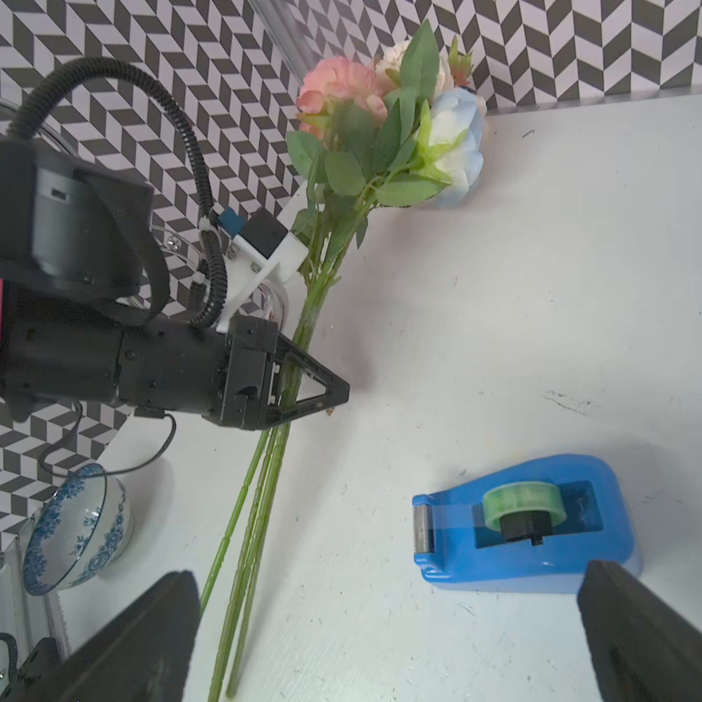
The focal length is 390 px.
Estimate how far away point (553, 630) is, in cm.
20.4
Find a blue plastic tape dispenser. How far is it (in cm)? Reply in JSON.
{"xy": [512, 532], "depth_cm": 20.1}
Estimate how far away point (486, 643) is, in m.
0.21
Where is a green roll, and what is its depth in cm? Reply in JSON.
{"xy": [532, 495], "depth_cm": 20.1}
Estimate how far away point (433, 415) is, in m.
0.30
